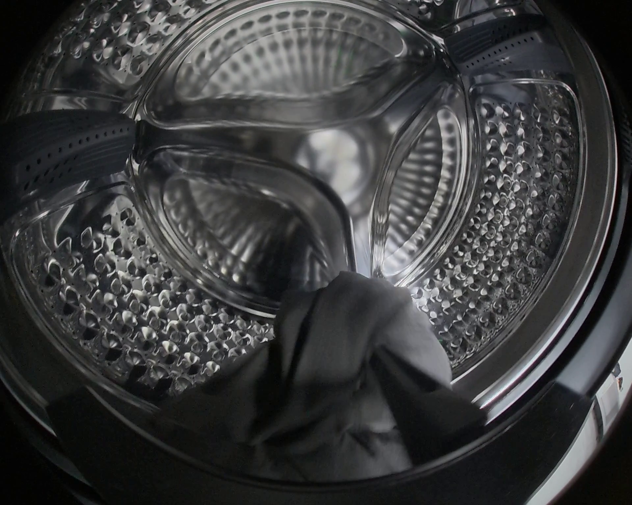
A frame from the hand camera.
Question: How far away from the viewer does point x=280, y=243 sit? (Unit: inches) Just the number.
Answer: 9.0

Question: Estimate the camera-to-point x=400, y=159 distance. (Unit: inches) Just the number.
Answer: 7.2

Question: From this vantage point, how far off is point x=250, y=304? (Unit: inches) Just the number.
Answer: 10.1

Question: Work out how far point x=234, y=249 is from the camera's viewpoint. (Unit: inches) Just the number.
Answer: 8.9

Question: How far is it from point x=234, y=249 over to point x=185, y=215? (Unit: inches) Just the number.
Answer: 3.1

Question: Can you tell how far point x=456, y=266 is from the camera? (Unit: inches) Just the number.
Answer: 9.6

